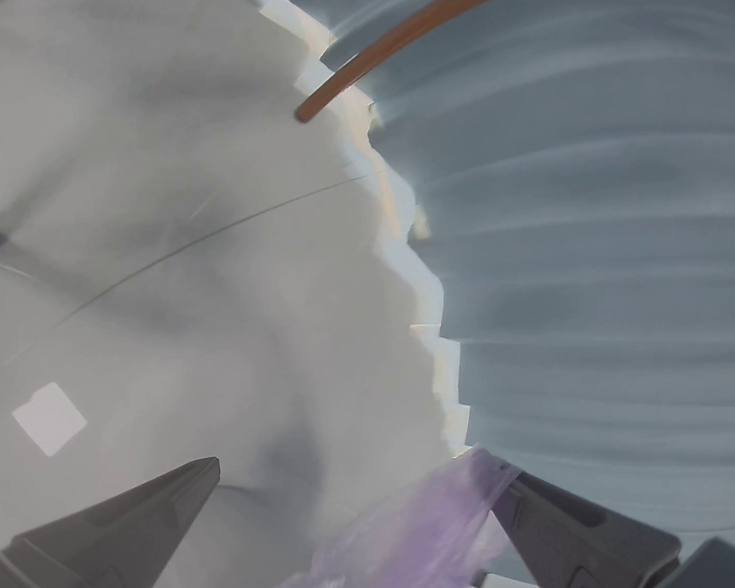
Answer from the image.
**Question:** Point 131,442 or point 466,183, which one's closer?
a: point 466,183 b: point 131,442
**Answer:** b

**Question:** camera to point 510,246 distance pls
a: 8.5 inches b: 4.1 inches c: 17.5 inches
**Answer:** c

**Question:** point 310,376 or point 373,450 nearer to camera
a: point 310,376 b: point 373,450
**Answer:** a

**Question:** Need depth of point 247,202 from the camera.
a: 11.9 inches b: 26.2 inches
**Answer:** a

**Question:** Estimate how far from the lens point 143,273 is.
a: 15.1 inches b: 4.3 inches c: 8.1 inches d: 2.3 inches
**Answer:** c

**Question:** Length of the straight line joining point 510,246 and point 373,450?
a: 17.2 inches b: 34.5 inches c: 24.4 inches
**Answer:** a

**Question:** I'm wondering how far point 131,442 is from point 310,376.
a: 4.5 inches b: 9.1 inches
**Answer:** b

